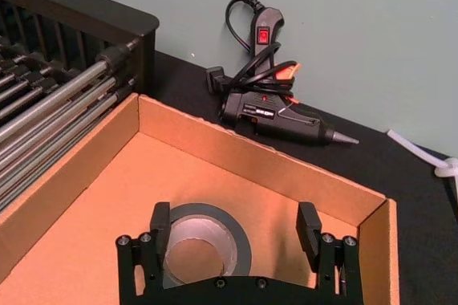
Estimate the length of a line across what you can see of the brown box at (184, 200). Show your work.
True size ≈ 22.3 cm
Endpoints: (16, 200), (391, 200)
Size in the image = 391 − 16 = 375 px
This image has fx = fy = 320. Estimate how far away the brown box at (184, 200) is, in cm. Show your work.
Distance from the camera = focal length × true size ÷ size in the image = 320 × 22.3 ÷ 375 = 19.0 cm
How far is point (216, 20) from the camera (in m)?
0.315
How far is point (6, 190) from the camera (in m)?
0.164
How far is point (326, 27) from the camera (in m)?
0.276
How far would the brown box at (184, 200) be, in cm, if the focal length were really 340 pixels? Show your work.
Distance from the camera = focal length × true size ÷ size in the image = 340 × 22.3 ÷ 375 = 20.2 cm
